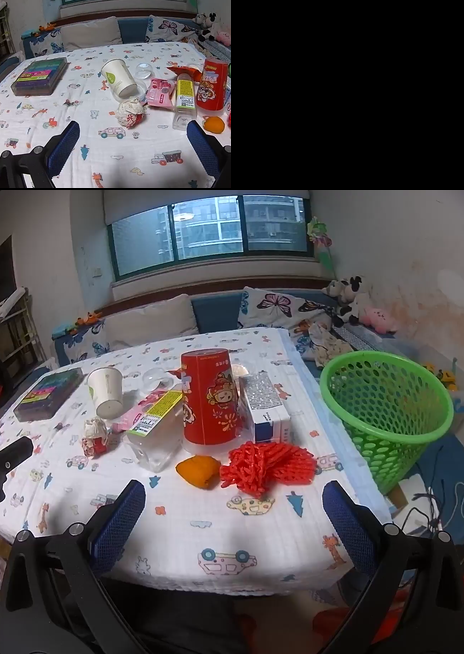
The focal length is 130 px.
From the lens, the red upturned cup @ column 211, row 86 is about 220 millimetres away.
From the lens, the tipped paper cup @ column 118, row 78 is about 312 millimetres away.
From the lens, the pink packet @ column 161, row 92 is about 297 millimetres away.
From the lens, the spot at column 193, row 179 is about 161 millimetres away.
